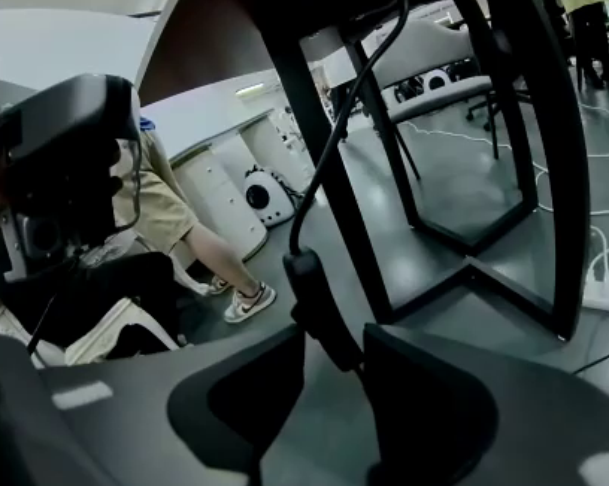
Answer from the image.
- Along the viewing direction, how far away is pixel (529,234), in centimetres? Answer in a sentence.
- Pixel (529,234) lies at roughly 49.3 centimetres from the camera.
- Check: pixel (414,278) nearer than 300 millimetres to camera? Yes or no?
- no
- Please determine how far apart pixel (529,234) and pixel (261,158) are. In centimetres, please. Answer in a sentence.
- The real-world distance between pixel (529,234) and pixel (261,158) is approximately 168.4 centimetres.
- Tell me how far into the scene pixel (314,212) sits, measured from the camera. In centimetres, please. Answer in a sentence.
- From the lens, pixel (314,212) is about 152.9 centimetres away.
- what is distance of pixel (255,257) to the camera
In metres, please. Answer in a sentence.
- Pixel (255,257) has a depth from the camera of 1.468 metres.
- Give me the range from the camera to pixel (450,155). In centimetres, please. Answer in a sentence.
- From the viewpoint of this photo, pixel (450,155) is 110.7 centimetres away.
